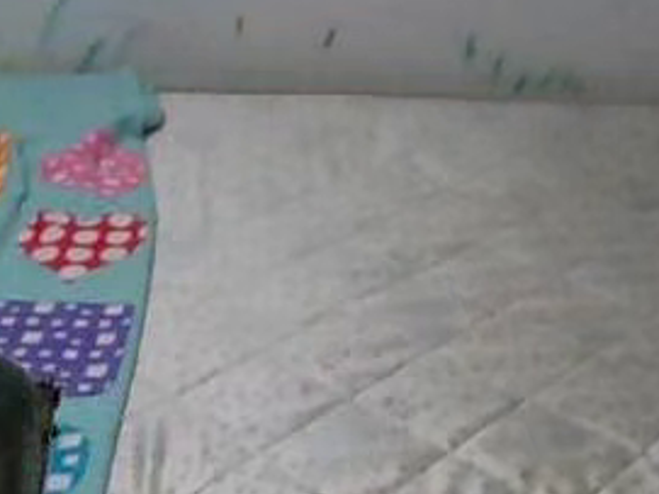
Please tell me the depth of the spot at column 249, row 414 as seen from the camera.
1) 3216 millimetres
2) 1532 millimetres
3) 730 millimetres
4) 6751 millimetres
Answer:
3
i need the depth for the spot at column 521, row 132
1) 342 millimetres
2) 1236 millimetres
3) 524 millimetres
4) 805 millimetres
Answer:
2
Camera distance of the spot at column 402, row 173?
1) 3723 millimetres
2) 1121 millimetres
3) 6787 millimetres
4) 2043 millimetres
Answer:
2
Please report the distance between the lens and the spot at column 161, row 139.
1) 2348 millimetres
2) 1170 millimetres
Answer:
2
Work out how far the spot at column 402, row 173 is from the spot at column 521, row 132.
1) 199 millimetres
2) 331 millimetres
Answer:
1
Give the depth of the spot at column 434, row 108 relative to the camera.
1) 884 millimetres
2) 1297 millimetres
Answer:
2
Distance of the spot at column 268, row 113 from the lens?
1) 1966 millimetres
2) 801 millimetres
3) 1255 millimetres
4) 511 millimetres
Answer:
3
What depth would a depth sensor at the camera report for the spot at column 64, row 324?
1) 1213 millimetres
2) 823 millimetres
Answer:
2
